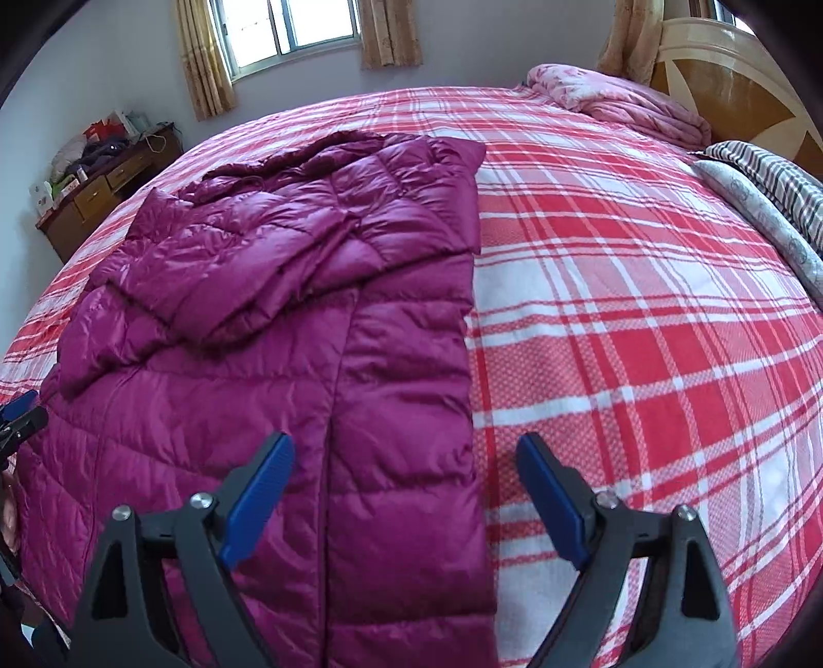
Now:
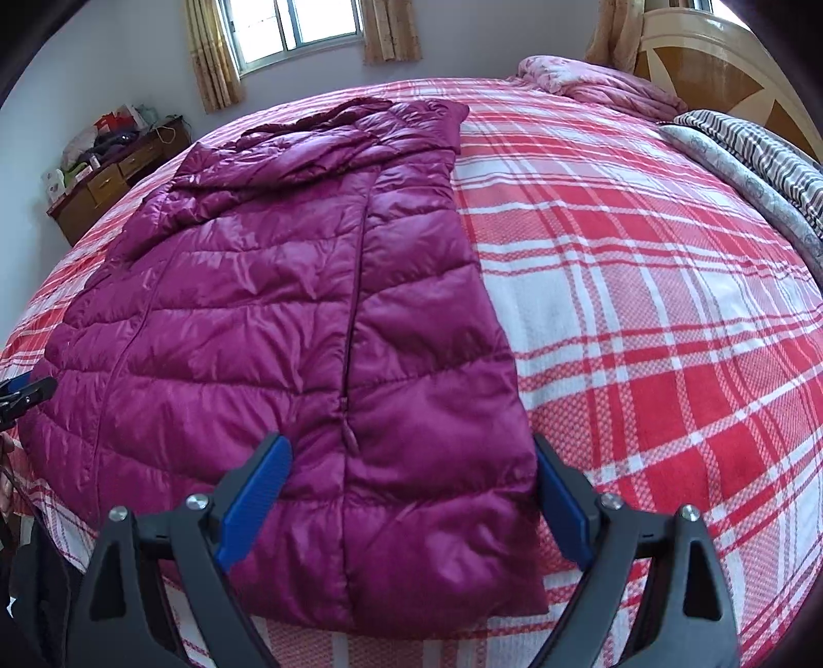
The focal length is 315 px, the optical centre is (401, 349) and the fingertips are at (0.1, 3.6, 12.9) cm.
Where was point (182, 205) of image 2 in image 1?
[110, 331]
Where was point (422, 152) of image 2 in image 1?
[422, 266]
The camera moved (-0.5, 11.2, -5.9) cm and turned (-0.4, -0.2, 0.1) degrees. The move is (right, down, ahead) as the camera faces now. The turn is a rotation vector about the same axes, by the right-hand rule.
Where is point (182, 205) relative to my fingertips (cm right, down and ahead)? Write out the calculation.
Match in image 1: (110, 331)
Lens distortion: too large to triangulate
Depth by eye ≈ 20.3 cm
Right of the camera ≈ -19.1 cm
Down from the camera ≈ -12.6 cm
Offset = (right, down, depth) - fingertips = (-19.1, -12.6, 20.3) - (0.1, 3.6, 12.9) = (-19.2, -16.2, 7.4) cm
Between the fingers? no
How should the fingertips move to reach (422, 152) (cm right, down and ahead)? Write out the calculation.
Match in image 1: (422, 266)
Lens distortion: too large to triangulate
Depth by eye ≈ 21.1 cm
Right of the camera ≈ 1.6 cm
Down from the camera ≈ -15.4 cm
Offset = (right, down, depth) - fingertips = (1.6, -15.4, 21.1) - (0.1, 3.6, 12.9) = (1.5, -19.0, 8.2) cm
Between the fingers? no
